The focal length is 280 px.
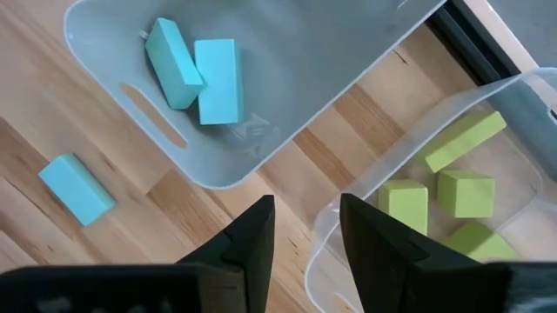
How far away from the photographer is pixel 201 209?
10.20 inches

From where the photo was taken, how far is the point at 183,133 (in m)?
0.198

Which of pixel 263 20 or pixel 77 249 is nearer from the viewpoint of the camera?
pixel 263 20

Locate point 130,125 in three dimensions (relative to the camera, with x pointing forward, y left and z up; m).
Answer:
(0.248, 0.136, 0.028)

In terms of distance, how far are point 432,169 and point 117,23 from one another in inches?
9.65

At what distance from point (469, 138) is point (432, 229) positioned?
3.57 inches

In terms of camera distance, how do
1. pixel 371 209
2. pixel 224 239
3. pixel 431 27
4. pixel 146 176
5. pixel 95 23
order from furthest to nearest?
pixel 146 176 > pixel 431 27 > pixel 95 23 > pixel 371 209 > pixel 224 239

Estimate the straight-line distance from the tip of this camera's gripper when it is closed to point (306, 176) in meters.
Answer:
0.141

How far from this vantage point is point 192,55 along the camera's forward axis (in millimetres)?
229

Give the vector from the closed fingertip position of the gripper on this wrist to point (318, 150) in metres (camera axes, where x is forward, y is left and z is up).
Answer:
(0.136, -0.020, 0.024)

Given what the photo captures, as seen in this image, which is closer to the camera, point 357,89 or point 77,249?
point 357,89

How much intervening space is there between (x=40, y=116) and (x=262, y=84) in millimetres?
203

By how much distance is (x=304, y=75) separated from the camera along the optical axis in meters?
0.233

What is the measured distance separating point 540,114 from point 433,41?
9.1 centimetres

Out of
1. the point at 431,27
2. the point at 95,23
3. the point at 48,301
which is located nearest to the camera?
the point at 48,301

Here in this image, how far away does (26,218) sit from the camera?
0.874 feet

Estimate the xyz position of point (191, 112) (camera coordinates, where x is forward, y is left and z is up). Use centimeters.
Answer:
(22.5, 7.4, 3.6)

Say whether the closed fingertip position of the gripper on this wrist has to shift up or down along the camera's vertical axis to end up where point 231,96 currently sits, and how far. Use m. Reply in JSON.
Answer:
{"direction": "up", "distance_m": 0.063}

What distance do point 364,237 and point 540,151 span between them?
0.770 ft

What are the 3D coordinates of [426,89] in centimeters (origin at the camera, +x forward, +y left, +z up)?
(23.3, -11.9, 5.6)

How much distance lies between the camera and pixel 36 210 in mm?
265

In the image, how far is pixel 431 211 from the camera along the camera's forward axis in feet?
0.814

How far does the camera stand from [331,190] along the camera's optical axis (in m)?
0.251

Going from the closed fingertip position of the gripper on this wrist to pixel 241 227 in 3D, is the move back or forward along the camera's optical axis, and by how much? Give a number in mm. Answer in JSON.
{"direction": "back", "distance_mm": 32}

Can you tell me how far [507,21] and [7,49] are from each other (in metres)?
0.418

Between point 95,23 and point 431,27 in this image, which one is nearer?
point 95,23

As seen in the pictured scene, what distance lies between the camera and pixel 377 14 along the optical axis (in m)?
0.220
